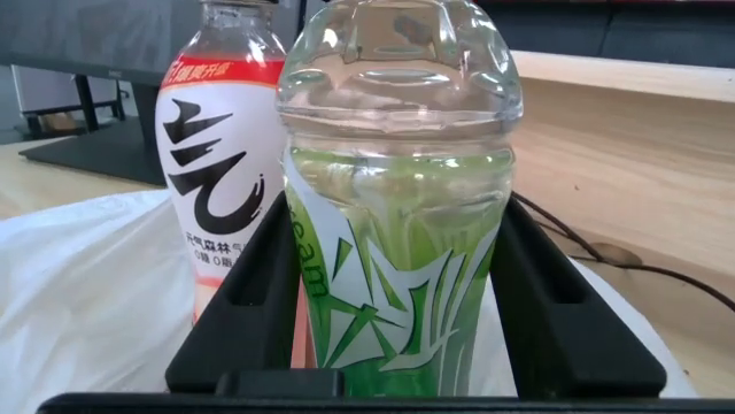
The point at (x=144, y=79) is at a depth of 45.3 centimeters.
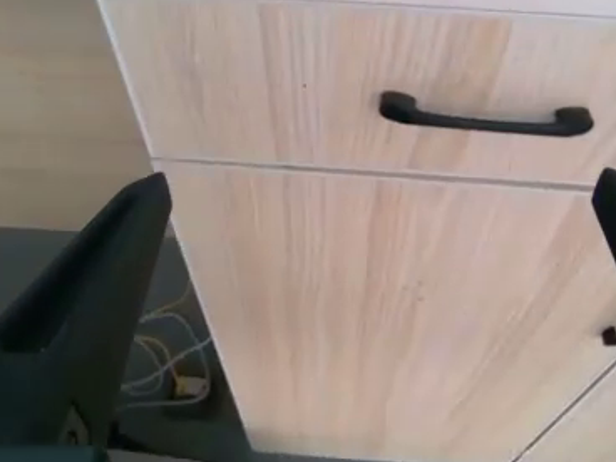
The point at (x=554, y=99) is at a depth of 32.1 centimeters.
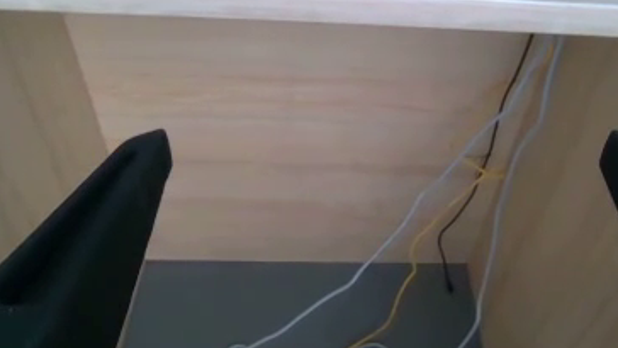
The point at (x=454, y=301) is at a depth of 118.2 centimeters.
